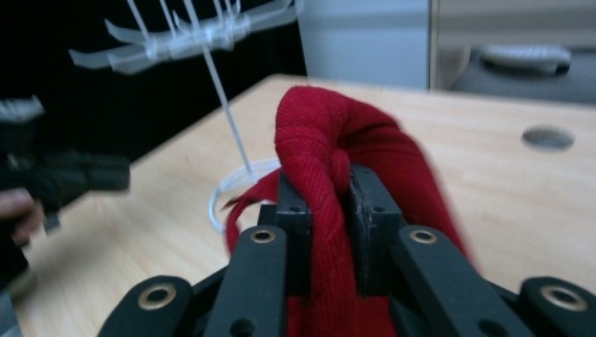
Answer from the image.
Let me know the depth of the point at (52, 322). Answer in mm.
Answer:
317 mm
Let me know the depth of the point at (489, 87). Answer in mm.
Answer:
1562 mm
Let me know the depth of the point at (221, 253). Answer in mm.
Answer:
338 mm
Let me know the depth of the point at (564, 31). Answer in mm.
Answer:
1084 mm
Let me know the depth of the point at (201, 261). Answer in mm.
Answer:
335 mm
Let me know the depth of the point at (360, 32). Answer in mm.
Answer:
1492 mm
